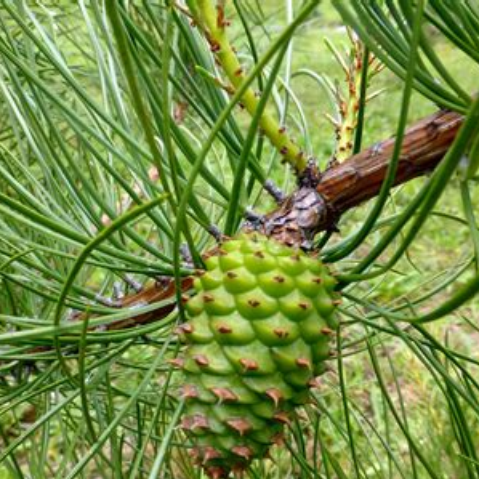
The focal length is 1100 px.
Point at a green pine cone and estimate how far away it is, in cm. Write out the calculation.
Pixel: (250, 348)
Endpoints: (215, 476), (279, 245)
Span in pixels = √((279 - 215)² + (476 - 245)²) = 240 px
True span ≈ 8.0 cm
Distance = focal length × true span / span in pixels = 1100 × 8.0 / 240 = 36.7 cm
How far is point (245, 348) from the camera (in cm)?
36.4
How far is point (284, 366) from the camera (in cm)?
36.4
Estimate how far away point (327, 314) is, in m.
0.38
